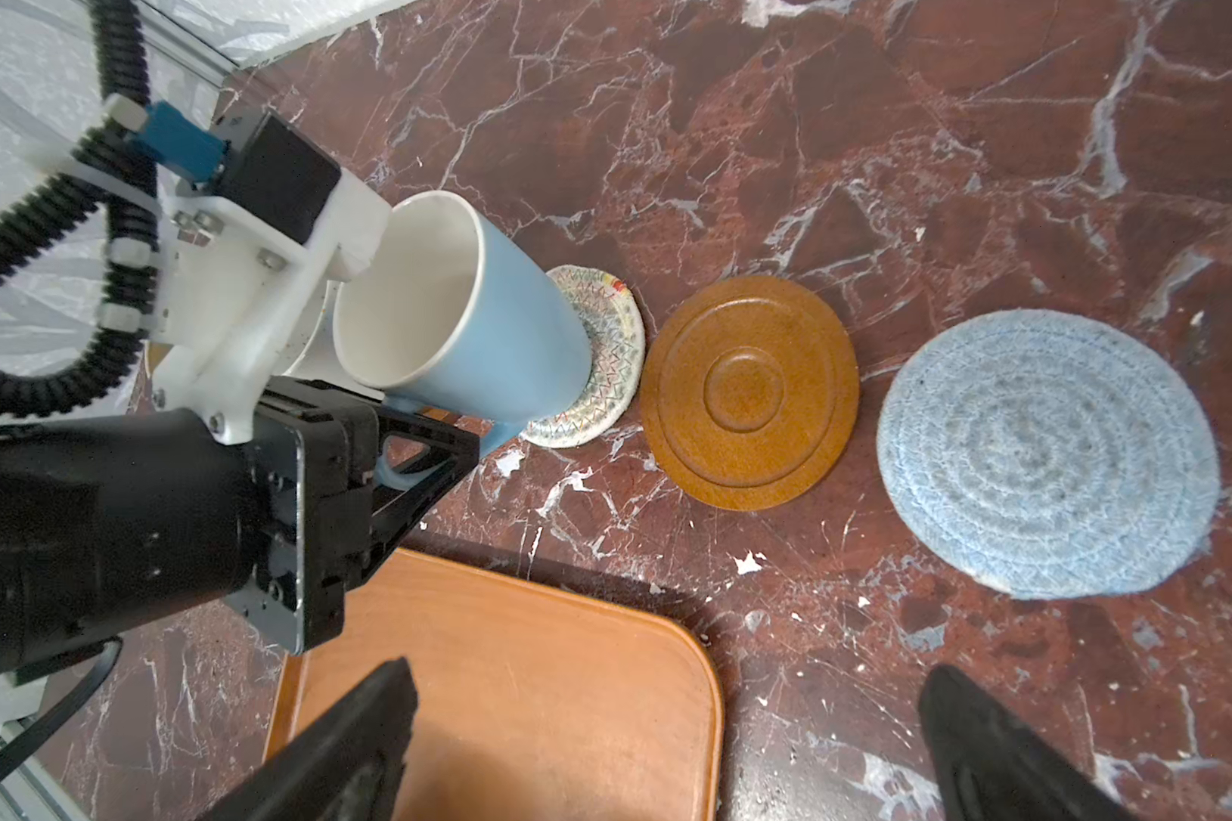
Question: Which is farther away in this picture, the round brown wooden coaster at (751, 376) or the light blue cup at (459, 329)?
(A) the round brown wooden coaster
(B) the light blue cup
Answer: (A) the round brown wooden coaster

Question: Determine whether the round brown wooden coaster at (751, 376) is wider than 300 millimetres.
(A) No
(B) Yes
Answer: (A) No

